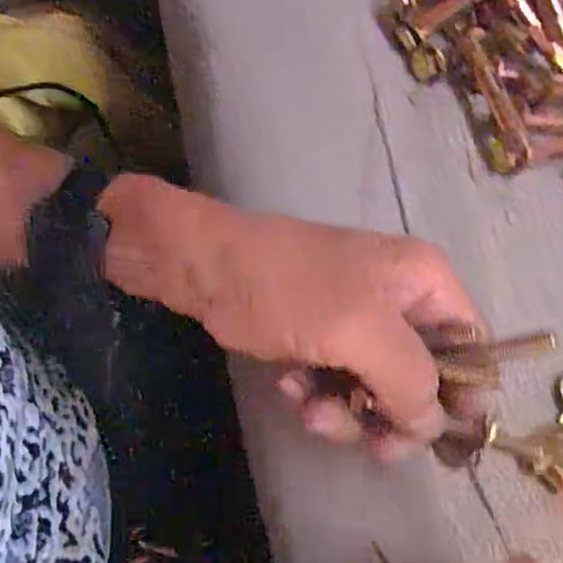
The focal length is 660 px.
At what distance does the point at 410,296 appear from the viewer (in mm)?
221

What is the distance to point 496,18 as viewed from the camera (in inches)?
12.28

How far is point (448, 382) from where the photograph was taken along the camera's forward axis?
225mm

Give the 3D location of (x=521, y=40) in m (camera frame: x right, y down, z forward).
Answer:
(0.113, -0.114, 0.316)

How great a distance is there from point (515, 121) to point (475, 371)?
15.1 cm

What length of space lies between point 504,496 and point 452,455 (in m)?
0.056

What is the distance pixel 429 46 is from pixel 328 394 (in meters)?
0.185

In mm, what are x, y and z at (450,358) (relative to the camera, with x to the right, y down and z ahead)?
(56, 26, 225)

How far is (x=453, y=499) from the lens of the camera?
0.269 meters

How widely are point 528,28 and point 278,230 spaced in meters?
0.171

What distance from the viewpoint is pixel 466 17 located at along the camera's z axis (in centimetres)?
31.6

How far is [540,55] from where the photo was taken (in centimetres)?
31.9

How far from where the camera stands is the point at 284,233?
0.237m

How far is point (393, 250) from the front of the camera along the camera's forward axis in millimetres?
225

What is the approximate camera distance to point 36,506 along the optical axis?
0.298 m

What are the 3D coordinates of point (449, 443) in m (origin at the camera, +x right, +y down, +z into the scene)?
(0.057, 0.055, 0.228)
